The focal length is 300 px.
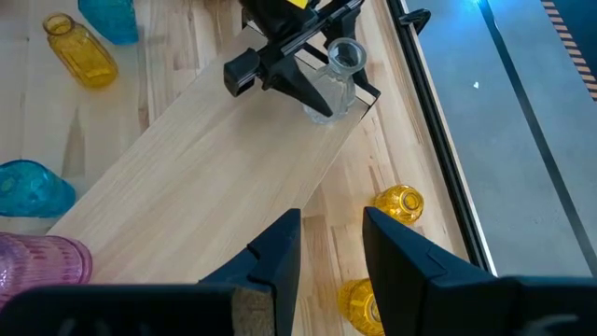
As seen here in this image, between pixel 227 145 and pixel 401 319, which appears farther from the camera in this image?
pixel 227 145

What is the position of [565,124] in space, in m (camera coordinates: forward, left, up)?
(1.782, -1.548, 0.259)

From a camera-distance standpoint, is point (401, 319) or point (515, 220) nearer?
point (401, 319)

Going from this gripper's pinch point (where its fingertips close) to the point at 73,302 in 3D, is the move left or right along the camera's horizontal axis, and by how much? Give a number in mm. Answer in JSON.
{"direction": "left", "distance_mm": 38}

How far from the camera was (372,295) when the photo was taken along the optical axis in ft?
1.256

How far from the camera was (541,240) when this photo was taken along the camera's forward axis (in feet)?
5.028

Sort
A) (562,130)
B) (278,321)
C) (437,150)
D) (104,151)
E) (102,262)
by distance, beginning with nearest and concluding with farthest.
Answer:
(278,321)
(102,262)
(104,151)
(437,150)
(562,130)

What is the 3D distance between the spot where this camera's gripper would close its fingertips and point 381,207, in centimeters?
38.1

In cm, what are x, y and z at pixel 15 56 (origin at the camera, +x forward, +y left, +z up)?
(48.4, 46.7, 18.0)

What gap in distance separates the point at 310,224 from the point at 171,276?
23.6 cm

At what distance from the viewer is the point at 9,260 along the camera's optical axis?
0.661ft

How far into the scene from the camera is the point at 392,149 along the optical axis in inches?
21.87

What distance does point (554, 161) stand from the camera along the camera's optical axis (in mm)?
1691

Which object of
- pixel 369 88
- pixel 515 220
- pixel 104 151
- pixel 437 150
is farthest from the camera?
pixel 515 220

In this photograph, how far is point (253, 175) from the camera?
0.348 m

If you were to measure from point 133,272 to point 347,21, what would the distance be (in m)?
0.335

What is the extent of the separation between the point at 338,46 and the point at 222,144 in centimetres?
16.7

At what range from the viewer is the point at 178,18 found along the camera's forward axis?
0.559 metres

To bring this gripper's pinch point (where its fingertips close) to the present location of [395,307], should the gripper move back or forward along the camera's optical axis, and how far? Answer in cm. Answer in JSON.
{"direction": "back", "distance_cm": 3.3}

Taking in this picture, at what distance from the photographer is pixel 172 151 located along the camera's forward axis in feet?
1.113

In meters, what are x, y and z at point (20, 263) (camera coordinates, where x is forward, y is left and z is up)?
(0.206, 0.196, -0.066)

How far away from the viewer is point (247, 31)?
402 mm

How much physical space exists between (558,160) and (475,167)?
1.805 ft

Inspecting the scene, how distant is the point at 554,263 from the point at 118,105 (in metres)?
1.949

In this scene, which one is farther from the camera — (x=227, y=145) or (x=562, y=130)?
(x=562, y=130)

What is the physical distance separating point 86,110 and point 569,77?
2518mm

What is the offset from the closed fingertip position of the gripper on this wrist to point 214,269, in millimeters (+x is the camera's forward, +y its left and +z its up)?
(202, 104, -86)
